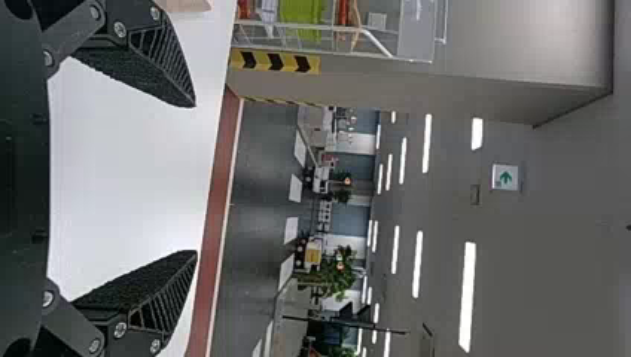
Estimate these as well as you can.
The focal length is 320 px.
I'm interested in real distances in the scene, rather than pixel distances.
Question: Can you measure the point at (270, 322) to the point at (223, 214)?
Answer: 3.45 m

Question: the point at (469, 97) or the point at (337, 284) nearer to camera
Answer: the point at (469, 97)

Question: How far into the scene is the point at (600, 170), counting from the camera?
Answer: 2.09 m

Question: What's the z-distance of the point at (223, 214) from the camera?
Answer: 2.99 m

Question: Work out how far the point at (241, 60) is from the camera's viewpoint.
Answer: 2.26 m

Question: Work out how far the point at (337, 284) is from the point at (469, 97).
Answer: 7.31 m

